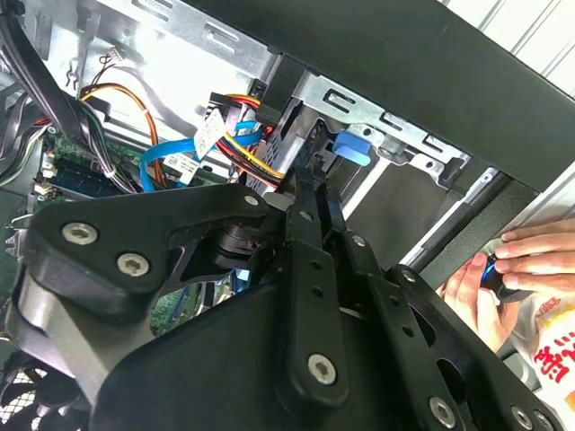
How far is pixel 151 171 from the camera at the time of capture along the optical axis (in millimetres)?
269

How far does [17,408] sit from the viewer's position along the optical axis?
1.035 ft

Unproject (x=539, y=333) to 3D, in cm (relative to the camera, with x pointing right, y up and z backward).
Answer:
(44.3, -20.9, -61.5)

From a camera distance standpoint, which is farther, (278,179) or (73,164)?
(73,164)

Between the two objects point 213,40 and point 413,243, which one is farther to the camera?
point 413,243

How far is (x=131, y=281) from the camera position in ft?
0.215

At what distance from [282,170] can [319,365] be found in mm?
119

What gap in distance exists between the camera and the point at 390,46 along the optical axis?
0.118 metres

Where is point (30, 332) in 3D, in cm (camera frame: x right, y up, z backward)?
(-5.2, -2.4, -7.2)

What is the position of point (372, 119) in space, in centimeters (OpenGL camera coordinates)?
(3.3, 3.6, -13.7)

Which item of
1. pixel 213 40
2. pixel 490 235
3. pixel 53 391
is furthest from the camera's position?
pixel 53 391

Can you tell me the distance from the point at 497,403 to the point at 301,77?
0.111 meters

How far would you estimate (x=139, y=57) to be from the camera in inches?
10.65

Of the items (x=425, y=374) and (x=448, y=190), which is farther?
(x=448, y=190)

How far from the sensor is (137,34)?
26.2cm

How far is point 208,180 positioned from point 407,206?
0.183 m

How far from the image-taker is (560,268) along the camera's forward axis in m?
0.354

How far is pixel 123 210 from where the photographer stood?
8.1cm

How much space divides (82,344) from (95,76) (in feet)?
0.861

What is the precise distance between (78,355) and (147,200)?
3.8 cm

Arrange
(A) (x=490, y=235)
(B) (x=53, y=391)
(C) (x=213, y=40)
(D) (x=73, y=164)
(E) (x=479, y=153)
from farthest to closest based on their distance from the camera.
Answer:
(B) (x=53, y=391)
(D) (x=73, y=164)
(A) (x=490, y=235)
(E) (x=479, y=153)
(C) (x=213, y=40)

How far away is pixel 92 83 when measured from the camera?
0.854 ft

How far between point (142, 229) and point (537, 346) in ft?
2.468
